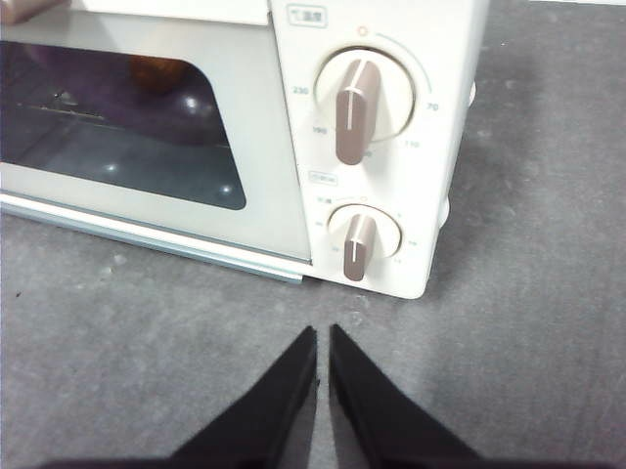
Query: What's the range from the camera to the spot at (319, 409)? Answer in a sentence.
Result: Relative to the camera, the spot at (319, 409) sits at a depth of 9.3 inches.
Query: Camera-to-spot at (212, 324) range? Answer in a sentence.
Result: Seen from the camera, the spot at (212, 324) lies at a depth of 10.8 inches.
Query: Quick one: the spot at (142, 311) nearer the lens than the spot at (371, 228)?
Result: No.
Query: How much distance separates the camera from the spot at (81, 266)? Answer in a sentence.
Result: In this image, the depth of the spot at (81, 266) is roughly 12.4 inches.
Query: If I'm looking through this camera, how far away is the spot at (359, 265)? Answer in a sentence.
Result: The range from the camera to the spot at (359, 265) is 7.9 inches.
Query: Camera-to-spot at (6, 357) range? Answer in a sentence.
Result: The distance from the camera to the spot at (6, 357) comes out to 10.7 inches.
